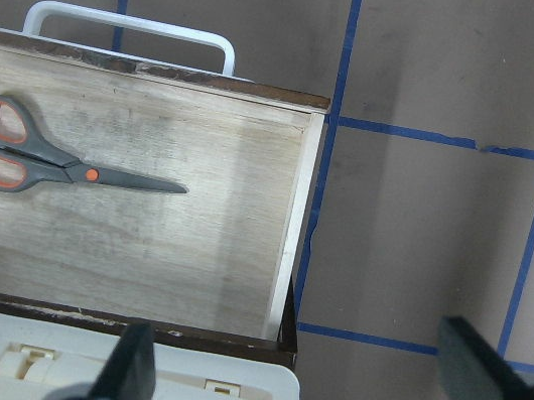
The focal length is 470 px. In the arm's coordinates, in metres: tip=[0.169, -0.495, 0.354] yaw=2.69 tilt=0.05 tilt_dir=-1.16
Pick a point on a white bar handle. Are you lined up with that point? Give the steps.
White bar handle: at (39, 11)
Going straight down, the gripper lands at: (285, 211)
Gap right in the image ≈ -0.187 m
Gap up in the image ≈ 0.161 m
Image right, in the arm's axes = (cos(yaw), sin(yaw)) = (cos(2.69), sin(2.69)) = (-0.900, 0.436)
Image up, in the arm's axes = (-sin(yaw), cos(yaw)) = (-0.436, -0.900)
Move = gap right × image right + gap up × image up = -0.187 × (-0.900, 0.436) + 0.161 × (-0.436, -0.900) = (0.098, -0.226) m
Goal = tip + move = (0.169, -0.495) + (0.098, -0.226) = (0.267, -0.721) m
Distance to move = √(0.098² + (-0.226)²) = 0.246 m
Lined up (within 0.02 m)? 0.246 ≥ 0.02, so no
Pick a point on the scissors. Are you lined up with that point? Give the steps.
Scissors: at (37, 160)
Going straight down, the gripper lands at: (285, 211)
Gap right in the image ≈ -0.208 m
Gap up in the image ≈ 0.045 m
Image right, in the arm's axes = (cos(yaw), sin(yaw)) = (cos(2.69), sin(2.69)) = (-0.900, 0.436)
Image up, in the arm's axes = (-sin(yaw), cos(yaw)) = (-0.436, -0.900)
Move = gap right × image right + gap up × image up = -0.208 × (-0.900, 0.436) + 0.045 × (-0.436, -0.900) = (0.168, -0.131) m
Goal = tip + move = (0.169, -0.495) + (0.168, -0.131) = (0.337, -0.626) m
Distance to move = √(0.168² + (-0.131)²) = 0.213 m
Lined up (within 0.02 m)? 0.213 ≥ 0.02, so no
